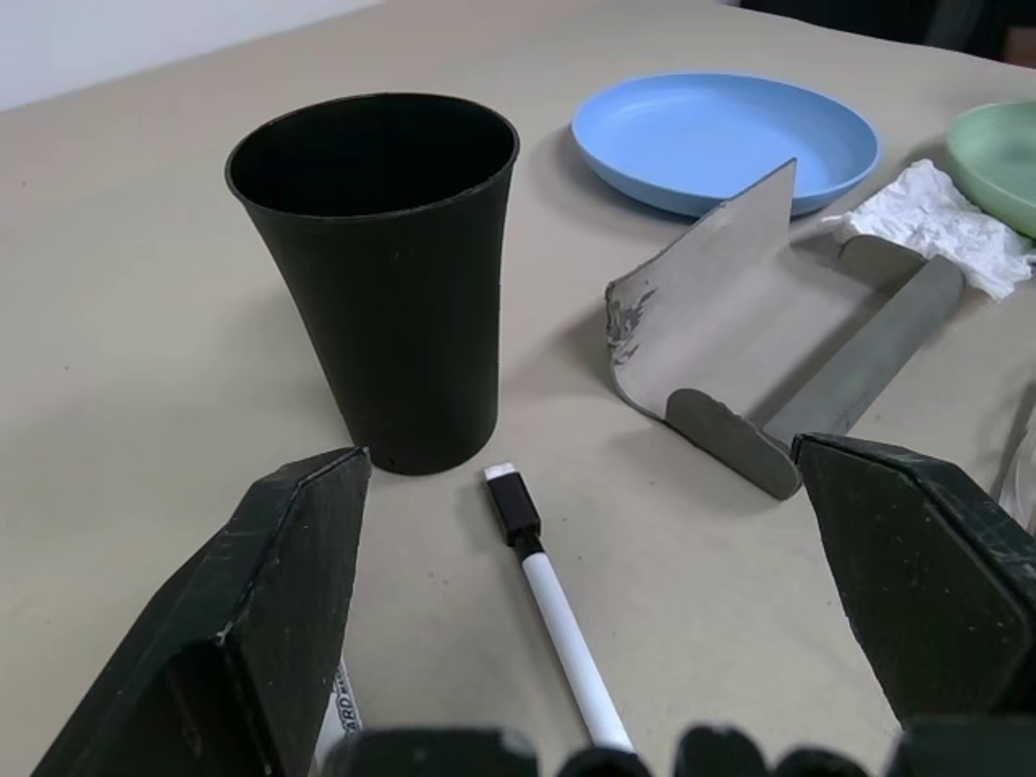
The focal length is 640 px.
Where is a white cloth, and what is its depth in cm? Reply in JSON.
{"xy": [918, 211], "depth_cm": 33.7}
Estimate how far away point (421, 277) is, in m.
0.170
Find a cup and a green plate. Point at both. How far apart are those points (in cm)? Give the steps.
Cup: pixel (418, 295), depth: about 17.5 cm
Green plate: pixel (991, 141), depth: about 41.3 cm
Gap in the image plane: about 36.4 cm
Depth gap = 41.3 - 17.5 = 23.8 cm
Straight-line distance = sqrt(gap in the image plane^2 + depth gap^2) = sqrt(36.4^2 + 23.8^2) = 43.5 cm
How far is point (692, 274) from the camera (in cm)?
27.4
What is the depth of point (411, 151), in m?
0.209
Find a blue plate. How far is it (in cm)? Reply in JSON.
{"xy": [682, 141], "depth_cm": 43.3}
